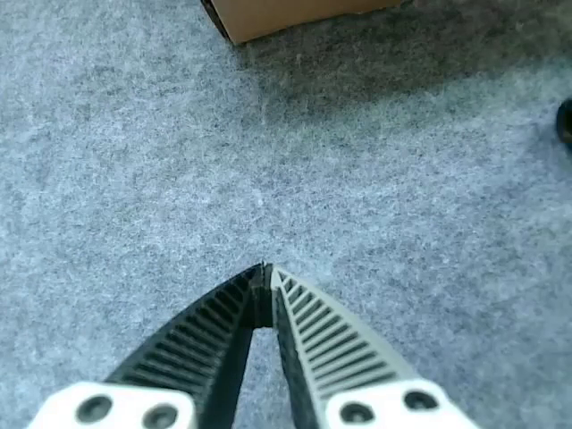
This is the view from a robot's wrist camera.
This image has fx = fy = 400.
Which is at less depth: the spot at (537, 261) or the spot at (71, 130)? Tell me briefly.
The spot at (537, 261) is closer to the camera.
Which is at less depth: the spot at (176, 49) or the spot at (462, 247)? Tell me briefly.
The spot at (462, 247) is closer to the camera.
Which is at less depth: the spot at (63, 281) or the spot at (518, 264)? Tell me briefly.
The spot at (518, 264) is closer to the camera.
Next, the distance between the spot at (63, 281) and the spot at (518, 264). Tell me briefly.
Around 0.162 meters, point to point.
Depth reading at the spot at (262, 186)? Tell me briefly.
The camera is 0.148 meters from the spot at (262, 186).
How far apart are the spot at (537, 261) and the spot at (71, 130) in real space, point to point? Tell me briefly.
About 0.178 meters apart.
